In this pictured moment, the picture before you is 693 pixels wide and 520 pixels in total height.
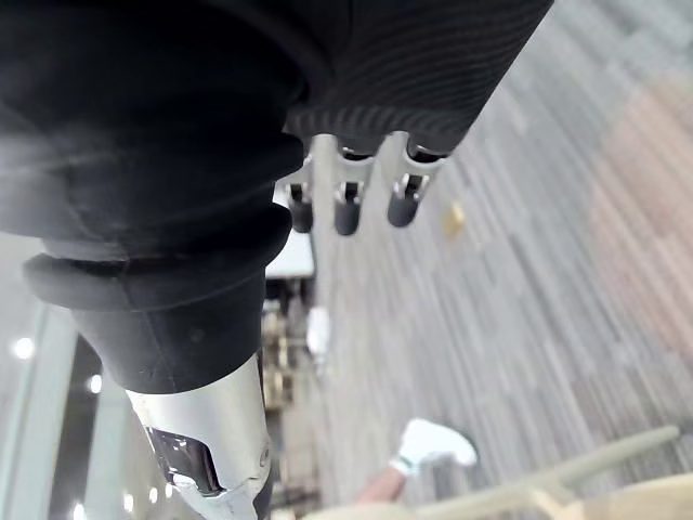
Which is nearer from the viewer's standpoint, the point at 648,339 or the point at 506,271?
the point at 648,339

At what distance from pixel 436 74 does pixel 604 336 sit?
944 mm

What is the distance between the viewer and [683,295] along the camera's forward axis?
601 mm

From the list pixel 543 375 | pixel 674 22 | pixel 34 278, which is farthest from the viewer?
pixel 543 375

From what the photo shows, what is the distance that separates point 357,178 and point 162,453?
11.0 cm

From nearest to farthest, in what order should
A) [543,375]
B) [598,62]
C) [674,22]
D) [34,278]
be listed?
[34,278], [674,22], [598,62], [543,375]

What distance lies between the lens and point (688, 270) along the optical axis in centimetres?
59.0

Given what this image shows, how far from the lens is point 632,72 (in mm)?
645

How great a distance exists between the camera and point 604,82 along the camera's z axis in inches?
27.69

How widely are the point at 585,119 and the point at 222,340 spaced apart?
0.99 meters

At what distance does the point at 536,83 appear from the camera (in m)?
0.88

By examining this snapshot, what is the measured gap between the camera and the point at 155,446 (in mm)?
67

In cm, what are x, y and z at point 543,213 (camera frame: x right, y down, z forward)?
(56.6, -16.2, 89.7)

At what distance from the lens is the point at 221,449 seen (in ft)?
0.22

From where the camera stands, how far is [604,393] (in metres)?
0.77

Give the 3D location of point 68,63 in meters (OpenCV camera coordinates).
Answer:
(-0.026, -0.020, 0.031)

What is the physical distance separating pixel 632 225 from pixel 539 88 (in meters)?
0.44

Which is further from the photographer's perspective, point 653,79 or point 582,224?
point 582,224

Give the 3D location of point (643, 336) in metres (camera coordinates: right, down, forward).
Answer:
(0.642, 0.133, 0.677)

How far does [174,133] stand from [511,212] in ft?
3.70

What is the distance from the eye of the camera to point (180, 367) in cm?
5.6

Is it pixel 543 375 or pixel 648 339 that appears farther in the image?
pixel 543 375
